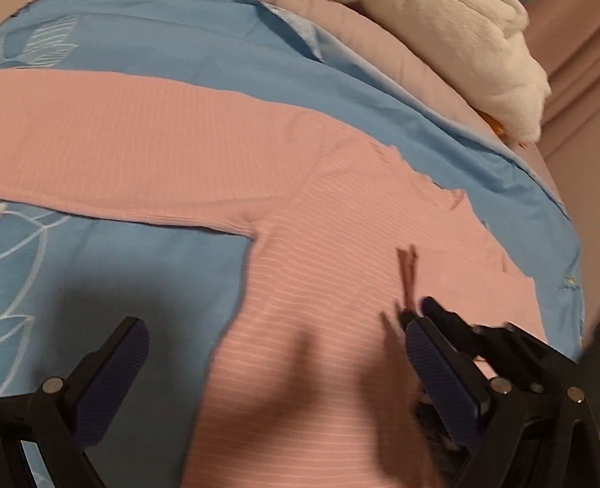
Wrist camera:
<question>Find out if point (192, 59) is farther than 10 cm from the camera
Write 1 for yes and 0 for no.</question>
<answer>1</answer>
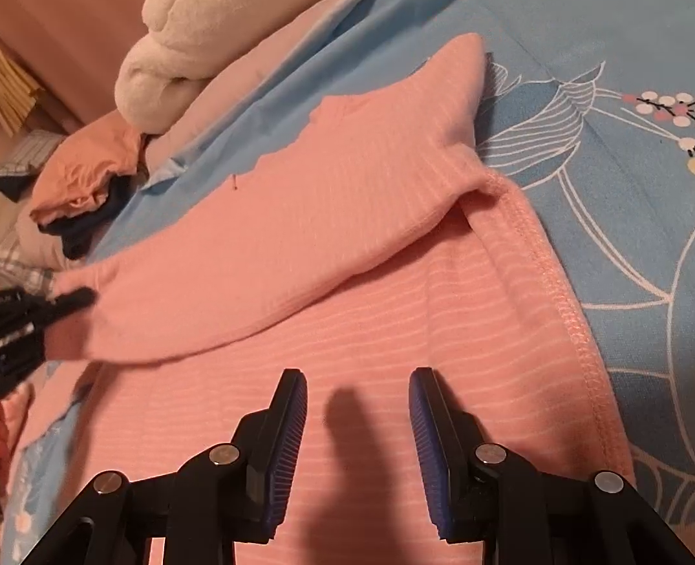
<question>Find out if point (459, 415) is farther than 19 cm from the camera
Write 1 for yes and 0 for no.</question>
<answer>0</answer>
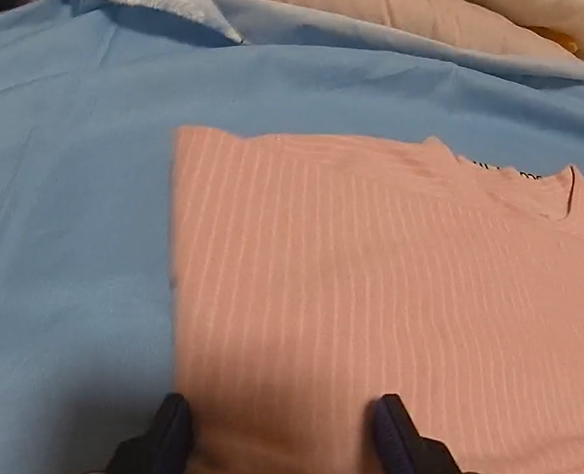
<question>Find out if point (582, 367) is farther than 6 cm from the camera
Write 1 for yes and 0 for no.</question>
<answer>1</answer>
